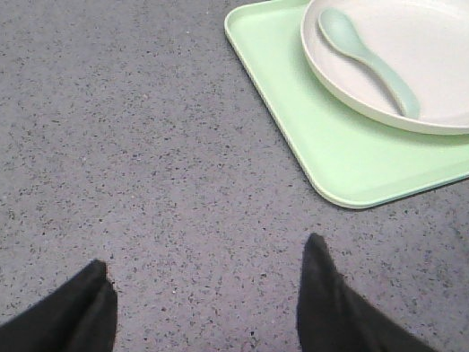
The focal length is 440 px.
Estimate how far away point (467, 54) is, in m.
0.443
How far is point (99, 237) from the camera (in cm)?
31.9
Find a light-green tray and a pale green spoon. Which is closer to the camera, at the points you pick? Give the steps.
Light-green tray: pixel (363, 163), depth ≈ 36.4 cm
Pale green spoon: pixel (337, 29), depth ≈ 43.3 cm
Depths: 36.4 < 43.3
Closer to the camera: light-green tray
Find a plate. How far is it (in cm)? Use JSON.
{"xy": [441, 44], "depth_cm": 45.2}
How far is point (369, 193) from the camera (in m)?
0.347
